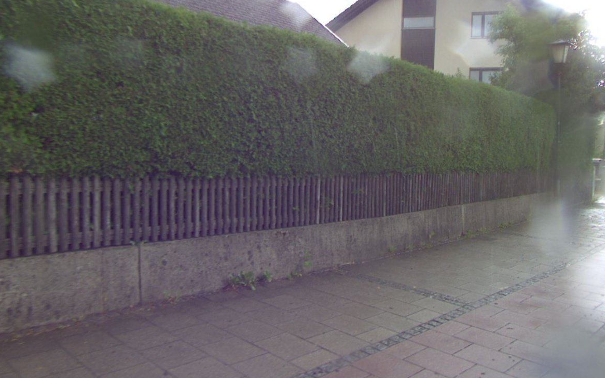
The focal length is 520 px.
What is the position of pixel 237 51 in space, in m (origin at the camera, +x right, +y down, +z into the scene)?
(-0.64, -1.31, 4.99)

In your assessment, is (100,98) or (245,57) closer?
(100,98)

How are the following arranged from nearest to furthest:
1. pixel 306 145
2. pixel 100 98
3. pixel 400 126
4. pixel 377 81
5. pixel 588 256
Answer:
pixel 100 98, pixel 306 145, pixel 377 81, pixel 400 126, pixel 588 256

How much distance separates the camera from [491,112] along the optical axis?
9.79 meters

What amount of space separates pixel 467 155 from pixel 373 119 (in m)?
2.95

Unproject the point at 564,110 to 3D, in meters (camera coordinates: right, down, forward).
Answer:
(6.72, -1.95, 13.76)

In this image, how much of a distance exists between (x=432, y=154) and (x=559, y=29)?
797 cm

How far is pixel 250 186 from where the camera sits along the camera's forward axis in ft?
17.4

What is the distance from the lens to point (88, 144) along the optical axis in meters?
3.92

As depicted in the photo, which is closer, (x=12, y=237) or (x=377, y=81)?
(x=12, y=237)

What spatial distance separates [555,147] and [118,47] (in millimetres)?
12749

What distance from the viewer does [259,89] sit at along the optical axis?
515 centimetres

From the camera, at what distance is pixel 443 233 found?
837 cm

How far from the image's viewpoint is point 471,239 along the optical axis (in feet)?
28.2

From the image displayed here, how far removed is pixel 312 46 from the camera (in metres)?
5.82

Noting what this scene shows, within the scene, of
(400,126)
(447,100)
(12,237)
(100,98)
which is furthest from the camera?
(447,100)

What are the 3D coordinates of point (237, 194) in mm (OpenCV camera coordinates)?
(-661, 47, 5173)

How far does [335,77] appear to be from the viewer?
6058 mm

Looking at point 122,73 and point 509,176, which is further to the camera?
point 509,176

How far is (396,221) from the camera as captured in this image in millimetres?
7284

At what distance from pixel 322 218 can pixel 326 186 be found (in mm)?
362

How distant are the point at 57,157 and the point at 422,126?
17.6 ft

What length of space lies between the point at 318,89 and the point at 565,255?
436 centimetres
